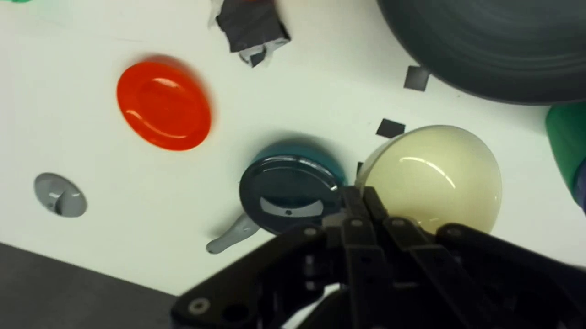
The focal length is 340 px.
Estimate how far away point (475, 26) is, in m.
0.245
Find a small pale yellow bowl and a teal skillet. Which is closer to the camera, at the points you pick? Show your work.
Small pale yellow bowl: at (441, 172), depth ≈ 18.3 cm
Teal skillet: at (293, 192), depth ≈ 33.7 cm
Compare the depths: 18.3 < 33.7
Closer to the camera: small pale yellow bowl
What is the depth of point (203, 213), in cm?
43.2
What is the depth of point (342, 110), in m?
0.310
